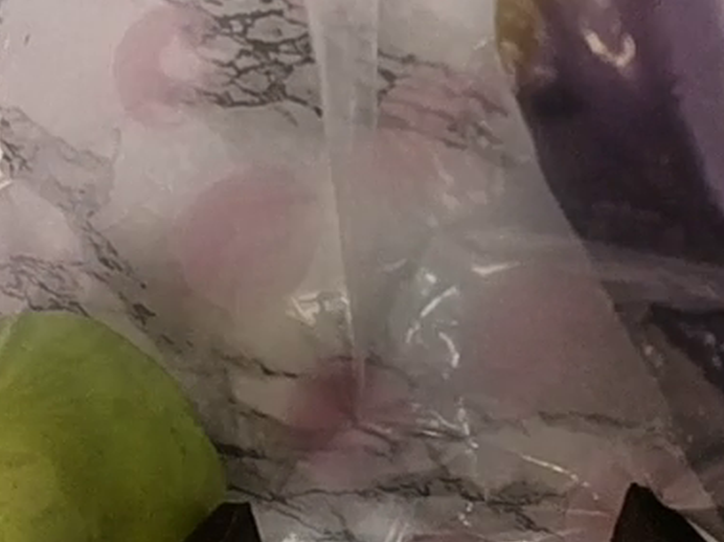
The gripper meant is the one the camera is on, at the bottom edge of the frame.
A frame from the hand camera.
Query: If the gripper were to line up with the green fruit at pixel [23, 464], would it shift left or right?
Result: left
